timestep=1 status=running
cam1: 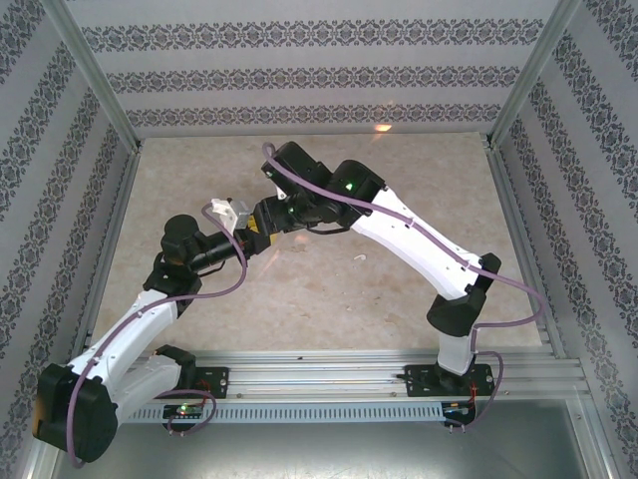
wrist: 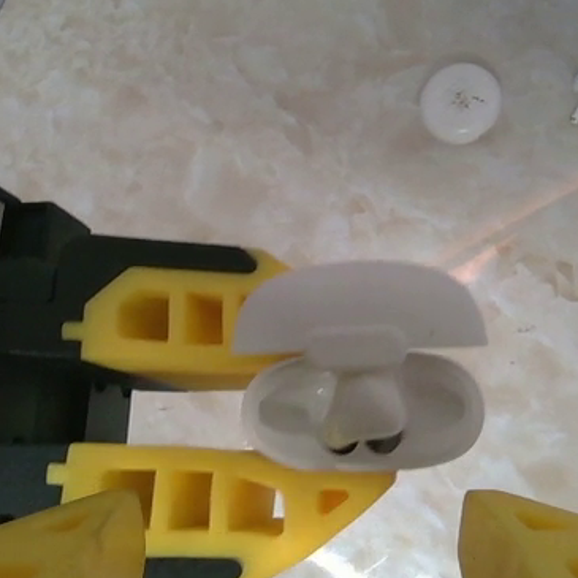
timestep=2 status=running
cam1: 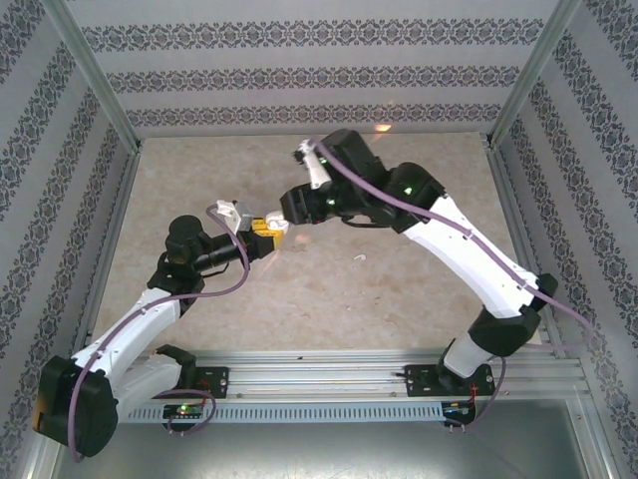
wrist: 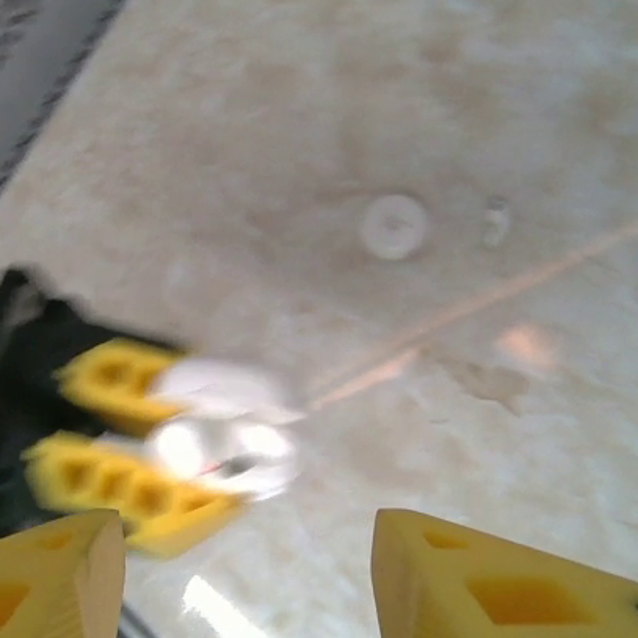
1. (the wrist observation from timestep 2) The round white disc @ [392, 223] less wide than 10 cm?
Yes.
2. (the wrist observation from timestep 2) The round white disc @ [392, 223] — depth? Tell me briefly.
I'd estimate 44.8 cm.
